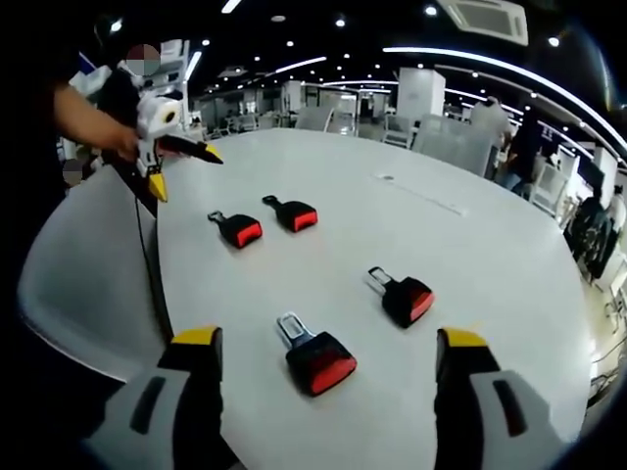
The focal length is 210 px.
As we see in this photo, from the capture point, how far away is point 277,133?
1385 millimetres

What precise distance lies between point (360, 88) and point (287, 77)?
7.986 feet

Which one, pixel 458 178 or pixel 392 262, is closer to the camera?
pixel 392 262

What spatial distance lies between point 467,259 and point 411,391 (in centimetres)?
25.1

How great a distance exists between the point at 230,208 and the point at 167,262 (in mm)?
189

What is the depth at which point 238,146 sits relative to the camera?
103.4 cm

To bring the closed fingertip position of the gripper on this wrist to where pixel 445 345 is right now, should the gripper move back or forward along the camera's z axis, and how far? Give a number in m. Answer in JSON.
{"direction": "back", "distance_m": 0.044}

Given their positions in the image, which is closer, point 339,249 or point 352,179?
point 339,249

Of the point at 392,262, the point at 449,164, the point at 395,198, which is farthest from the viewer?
the point at 449,164

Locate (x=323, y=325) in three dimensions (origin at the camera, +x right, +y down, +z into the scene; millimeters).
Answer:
(3, 91, 204)

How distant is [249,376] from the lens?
152 mm

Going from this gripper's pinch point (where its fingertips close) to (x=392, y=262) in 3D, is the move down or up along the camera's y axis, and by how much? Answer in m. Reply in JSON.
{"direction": "up", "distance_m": 0.027}

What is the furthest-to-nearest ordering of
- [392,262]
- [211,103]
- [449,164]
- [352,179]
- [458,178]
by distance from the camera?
[211,103]
[449,164]
[458,178]
[352,179]
[392,262]

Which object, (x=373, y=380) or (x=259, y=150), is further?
(x=259, y=150)

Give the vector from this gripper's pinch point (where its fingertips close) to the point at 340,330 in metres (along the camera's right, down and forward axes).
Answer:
(0.016, 0.033, 0.074)

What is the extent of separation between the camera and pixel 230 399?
0.129 m

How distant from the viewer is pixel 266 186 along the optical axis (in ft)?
1.656

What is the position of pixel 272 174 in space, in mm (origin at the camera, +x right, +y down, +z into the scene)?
(-143, -192, 584)

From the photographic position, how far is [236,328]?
19.4 cm

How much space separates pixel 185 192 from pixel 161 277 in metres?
0.352

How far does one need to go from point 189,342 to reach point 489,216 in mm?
656

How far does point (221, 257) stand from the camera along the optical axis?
28.5cm

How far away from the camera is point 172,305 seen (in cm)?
20.4

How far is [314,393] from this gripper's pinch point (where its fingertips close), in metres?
0.064

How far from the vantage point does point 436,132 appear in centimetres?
91.9

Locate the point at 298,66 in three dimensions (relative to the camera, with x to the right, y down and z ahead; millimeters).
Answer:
(-690, -5295, 4628)

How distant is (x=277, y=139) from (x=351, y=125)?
5.287 metres
